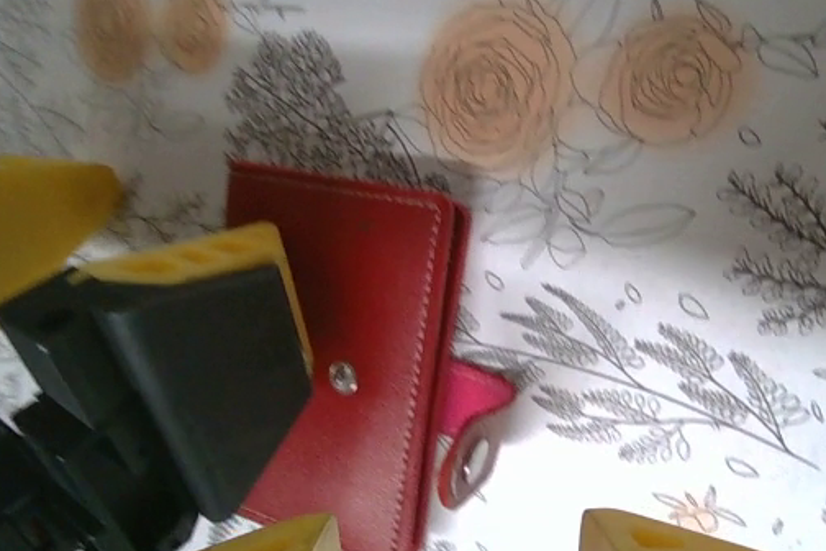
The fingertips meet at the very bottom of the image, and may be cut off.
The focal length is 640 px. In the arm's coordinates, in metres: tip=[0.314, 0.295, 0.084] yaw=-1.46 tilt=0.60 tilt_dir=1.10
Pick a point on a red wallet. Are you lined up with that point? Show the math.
Red wallet: at (376, 251)
Spot straight below the gripper: (601, 412)
Gap right in the image ~ -0.054 m
Gap up in the image ~ 0.039 m
Image right, in the arm's axes = (cos(yaw), sin(yaw)) = (cos(-1.46), sin(-1.46)) = (0.111, -0.994)
Image up, in the arm's axes = (-sin(yaw), cos(yaw)) = (0.994, 0.111)
Move = gap right * image right + gap up * image up = -0.054 * (0.111, -0.994) + 0.039 * (0.994, 0.111) = (0.033, 0.058) m
New position = tip + move = (0.314, 0.295) + (0.033, 0.058) = (0.347, 0.353) m
Distance to move = sqrt(0.033**2 + 0.058**2) = 0.067 m
Lined up (within 0.02 m)? 0.067 >= 0.02, so no
